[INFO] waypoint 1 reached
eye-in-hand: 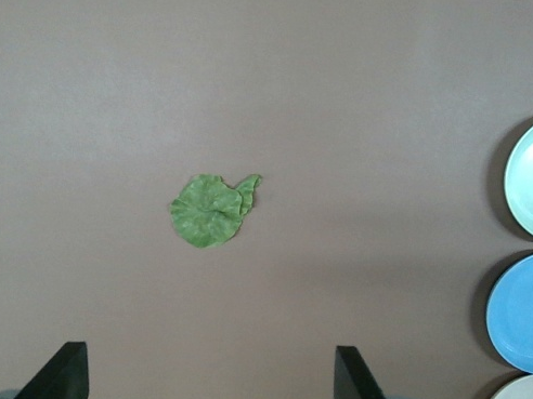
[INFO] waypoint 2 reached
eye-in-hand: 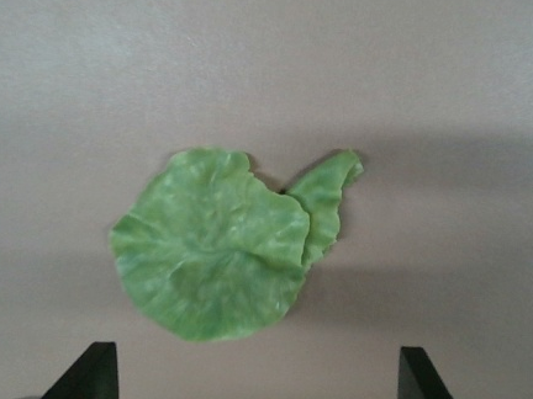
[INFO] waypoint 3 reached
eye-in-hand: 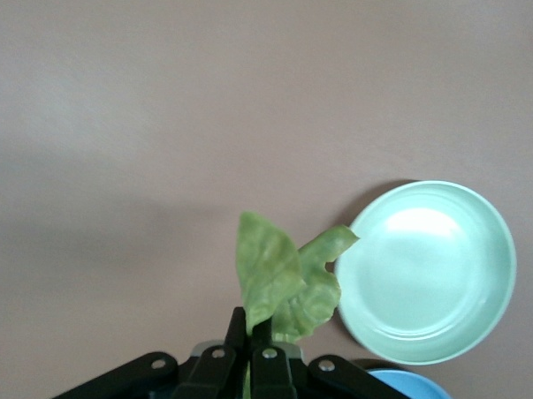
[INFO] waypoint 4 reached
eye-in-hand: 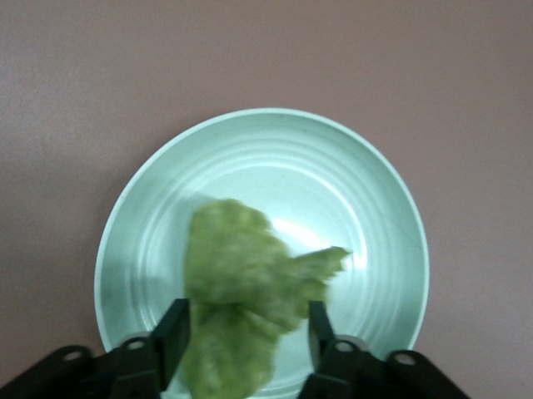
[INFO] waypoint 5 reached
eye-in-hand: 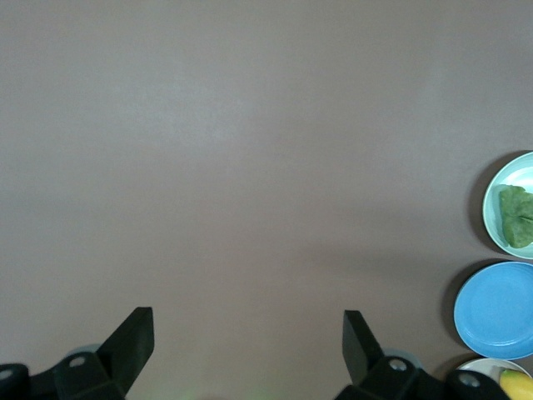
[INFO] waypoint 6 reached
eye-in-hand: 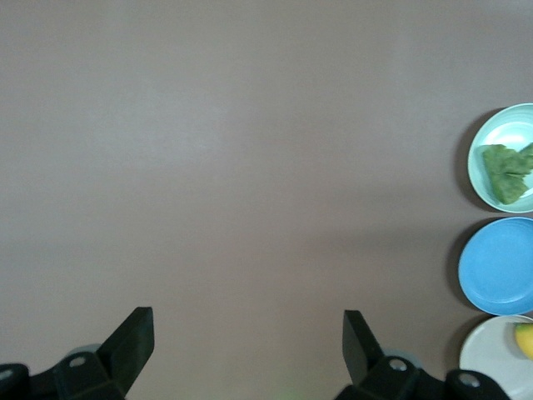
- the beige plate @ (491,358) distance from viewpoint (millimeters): 655
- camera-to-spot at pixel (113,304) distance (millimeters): 663
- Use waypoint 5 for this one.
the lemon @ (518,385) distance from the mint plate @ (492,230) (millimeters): 307
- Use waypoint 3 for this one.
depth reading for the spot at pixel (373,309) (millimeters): 361
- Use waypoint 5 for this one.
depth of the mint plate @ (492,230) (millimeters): 588
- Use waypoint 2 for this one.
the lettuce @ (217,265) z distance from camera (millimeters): 271
